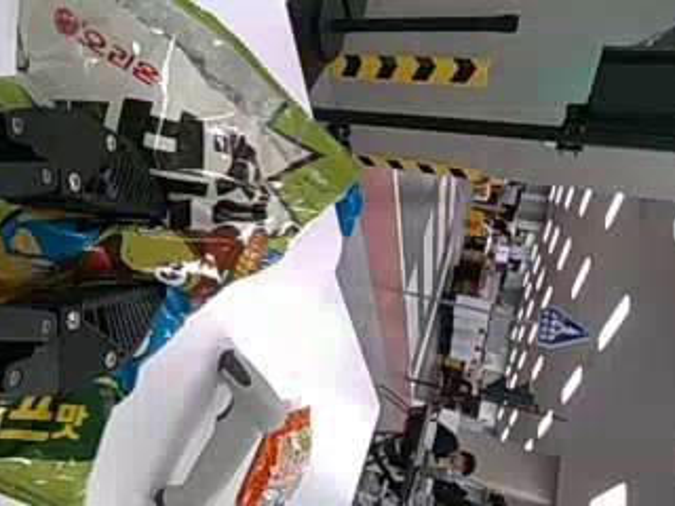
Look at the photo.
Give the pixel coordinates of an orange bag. column 279, row 464
